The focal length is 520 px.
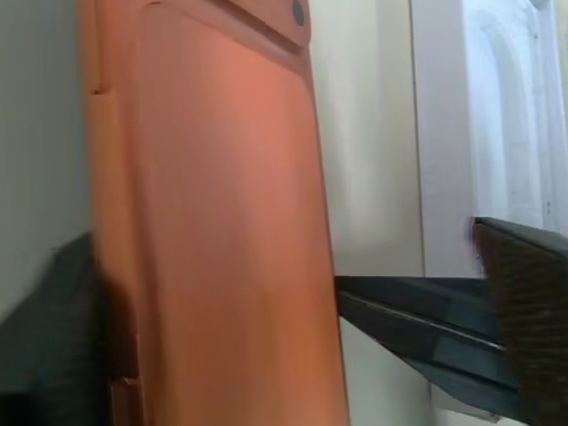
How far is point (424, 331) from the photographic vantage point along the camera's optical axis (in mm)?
133

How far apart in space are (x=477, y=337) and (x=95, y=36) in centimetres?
11.0

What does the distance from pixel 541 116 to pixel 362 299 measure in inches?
6.57

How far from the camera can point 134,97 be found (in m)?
0.07

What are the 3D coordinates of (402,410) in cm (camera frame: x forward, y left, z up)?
(17.4, -3.9, -6.5)

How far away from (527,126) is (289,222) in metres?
0.17

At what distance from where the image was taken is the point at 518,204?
0.795 feet

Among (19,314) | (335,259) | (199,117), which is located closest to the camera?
(19,314)

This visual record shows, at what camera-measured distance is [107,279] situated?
7.2 cm

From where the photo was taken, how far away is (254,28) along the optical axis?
0.366ft

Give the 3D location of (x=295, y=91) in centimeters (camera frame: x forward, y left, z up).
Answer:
(12.6, -0.3, 3.0)

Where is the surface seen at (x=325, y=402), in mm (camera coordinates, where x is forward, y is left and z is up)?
(123, -10, -44)

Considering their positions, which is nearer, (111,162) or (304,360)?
(111,162)

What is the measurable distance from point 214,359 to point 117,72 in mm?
48

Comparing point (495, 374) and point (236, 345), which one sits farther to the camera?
point (495, 374)

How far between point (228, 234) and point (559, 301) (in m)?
0.05

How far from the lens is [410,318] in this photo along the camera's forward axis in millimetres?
133

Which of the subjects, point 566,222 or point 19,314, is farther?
point 566,222

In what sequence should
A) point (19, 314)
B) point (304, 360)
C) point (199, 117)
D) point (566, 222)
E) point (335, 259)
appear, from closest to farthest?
point (19, 314) < point (199, 117) < point (304, 360) < point (335, 259) < point (566, 222)

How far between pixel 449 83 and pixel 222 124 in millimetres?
123

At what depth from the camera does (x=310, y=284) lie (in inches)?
4.84

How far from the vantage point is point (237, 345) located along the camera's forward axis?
0.09 metres

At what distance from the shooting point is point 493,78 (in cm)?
24.7
